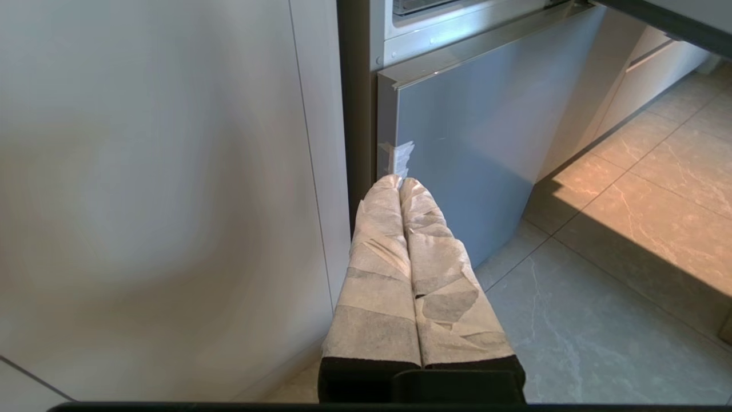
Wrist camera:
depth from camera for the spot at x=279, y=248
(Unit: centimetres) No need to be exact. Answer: 68
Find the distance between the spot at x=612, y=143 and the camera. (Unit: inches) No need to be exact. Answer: 67
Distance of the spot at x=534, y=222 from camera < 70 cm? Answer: no
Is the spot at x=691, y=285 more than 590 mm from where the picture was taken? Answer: yes
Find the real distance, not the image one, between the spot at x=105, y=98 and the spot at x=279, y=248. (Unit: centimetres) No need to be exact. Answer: 37
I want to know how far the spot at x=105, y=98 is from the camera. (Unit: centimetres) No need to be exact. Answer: 37
